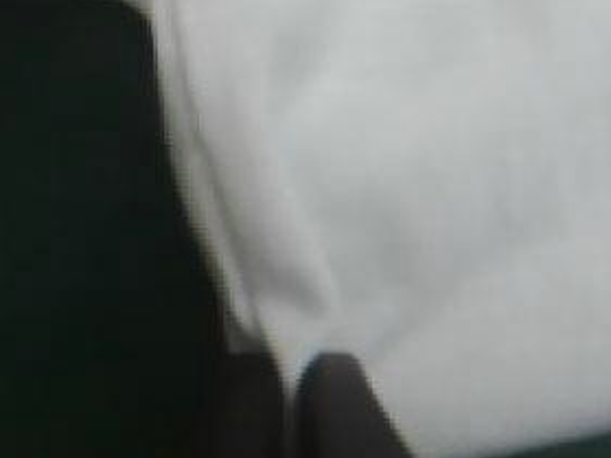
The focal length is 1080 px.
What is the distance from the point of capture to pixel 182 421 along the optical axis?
0.150 meters

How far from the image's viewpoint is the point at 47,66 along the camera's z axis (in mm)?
145

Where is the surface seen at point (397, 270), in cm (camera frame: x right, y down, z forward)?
(1.2, 0.5, 14.1)

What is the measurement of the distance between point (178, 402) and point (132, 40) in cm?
5.0

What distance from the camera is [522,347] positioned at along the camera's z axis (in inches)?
5.77

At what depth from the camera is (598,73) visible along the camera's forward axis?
0.495 ft

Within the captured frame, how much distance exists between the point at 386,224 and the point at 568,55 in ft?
0.120

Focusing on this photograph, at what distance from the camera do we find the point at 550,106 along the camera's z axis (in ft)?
0.488

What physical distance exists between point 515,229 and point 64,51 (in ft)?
0.215

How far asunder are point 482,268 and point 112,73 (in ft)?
0.185

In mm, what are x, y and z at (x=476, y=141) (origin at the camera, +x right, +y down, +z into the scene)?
(23, -12, 145)

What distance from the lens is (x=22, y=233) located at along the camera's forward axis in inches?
5.74

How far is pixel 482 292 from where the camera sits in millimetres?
146

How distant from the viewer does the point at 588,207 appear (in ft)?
0.493

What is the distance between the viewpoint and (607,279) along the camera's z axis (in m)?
0.150

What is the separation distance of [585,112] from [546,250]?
2.0 centimetres

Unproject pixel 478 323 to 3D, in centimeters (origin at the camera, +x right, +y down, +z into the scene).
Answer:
(2.3, 1.2, 14.5)
